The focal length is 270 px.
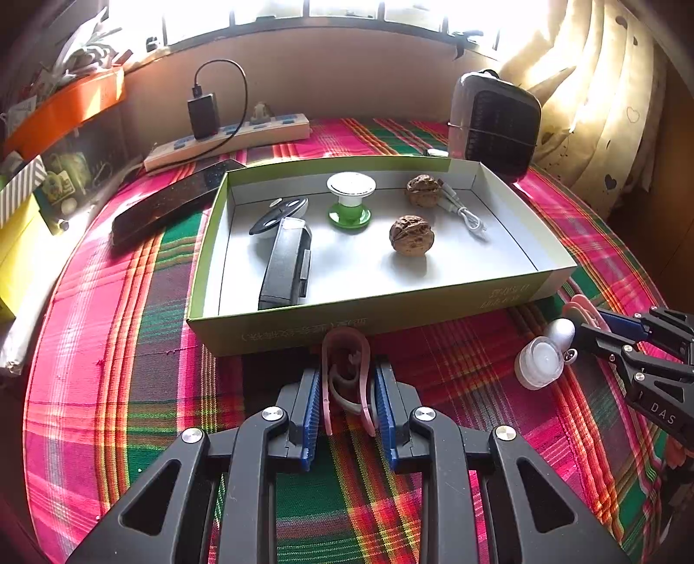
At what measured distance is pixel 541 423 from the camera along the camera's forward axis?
10.9cm

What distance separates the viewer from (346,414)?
0.116 meters

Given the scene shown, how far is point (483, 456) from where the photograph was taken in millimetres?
62

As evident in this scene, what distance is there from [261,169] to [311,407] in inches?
7.38

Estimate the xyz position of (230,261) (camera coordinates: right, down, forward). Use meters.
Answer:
(-0.080, -0.023, 0.171)

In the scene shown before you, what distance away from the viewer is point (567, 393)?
11.8 cm

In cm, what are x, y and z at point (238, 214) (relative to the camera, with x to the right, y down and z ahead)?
(-9.1, -6.8, 20.5)

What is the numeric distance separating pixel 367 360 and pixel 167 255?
176mm

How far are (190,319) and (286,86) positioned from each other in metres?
0.494

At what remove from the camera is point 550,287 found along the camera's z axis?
15.2cm

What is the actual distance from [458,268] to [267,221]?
138mm

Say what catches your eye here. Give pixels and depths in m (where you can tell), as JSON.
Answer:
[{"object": "white cable", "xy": [466, 213]}, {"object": "pink ear-hook clip", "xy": [345, 336], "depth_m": 0.127}, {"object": "green-rimmed white box", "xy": [278, 334], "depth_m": 0.122}, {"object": "black phone", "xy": [174, 200], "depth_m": 0.213}, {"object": "charger", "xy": [204, 116], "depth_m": 0.280}]

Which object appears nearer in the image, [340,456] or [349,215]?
[340,456]

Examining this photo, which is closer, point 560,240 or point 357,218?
point 357,218

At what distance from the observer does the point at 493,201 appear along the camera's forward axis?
220 mm

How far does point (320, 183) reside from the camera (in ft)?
0.709

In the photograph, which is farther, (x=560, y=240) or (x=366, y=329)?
(x=560, y=240)

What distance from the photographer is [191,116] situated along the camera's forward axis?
0.884ft
